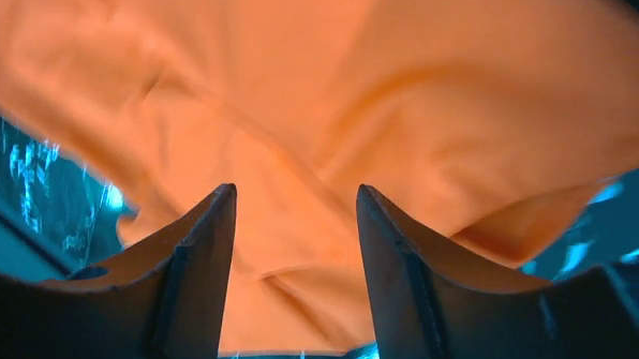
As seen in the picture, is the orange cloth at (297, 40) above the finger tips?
Yes.
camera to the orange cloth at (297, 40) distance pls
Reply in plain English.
It's 0.218 m away.
